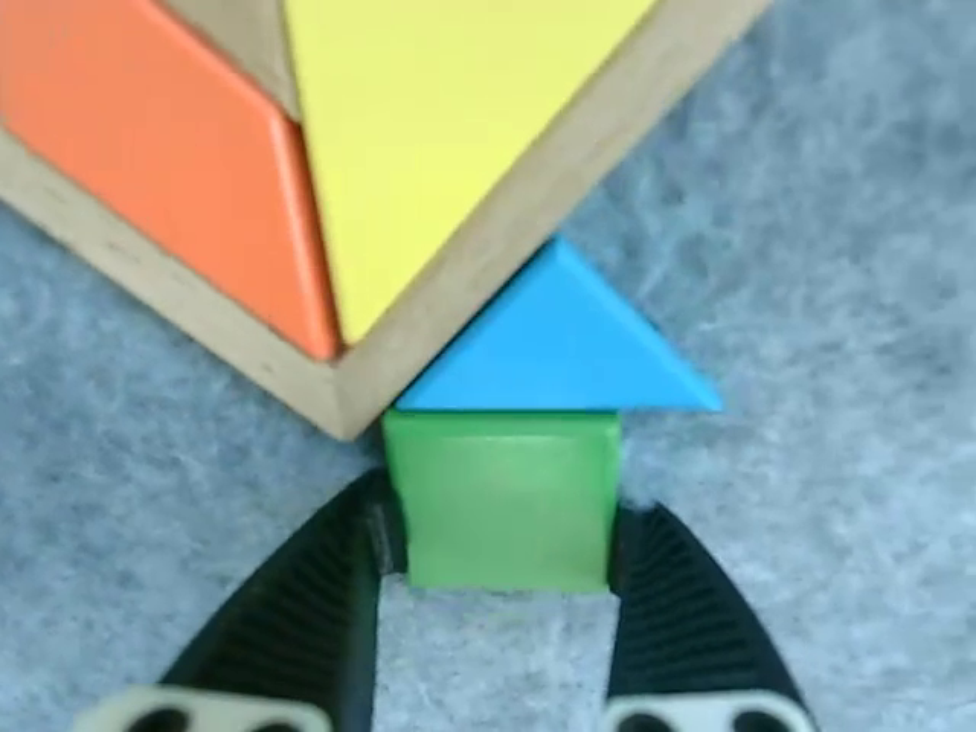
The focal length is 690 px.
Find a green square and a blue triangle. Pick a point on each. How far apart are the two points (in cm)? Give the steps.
Green square: pixel (507, 491), depth ≈ 10.9 cm
Blue triangle: pixel (557, 342), depth ≈ 9.9 cm
Gap in the image plane ≈ 2.4 cm
Depth gap = 10.9 − 9.9 = 1.0 cm
Straight-line distance = √(gap in the image plane² + depth gap²) = √(2.4² + 1.0²) = 2.6 cm
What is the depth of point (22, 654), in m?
0.141
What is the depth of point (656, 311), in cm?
10.1
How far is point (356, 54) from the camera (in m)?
0.080
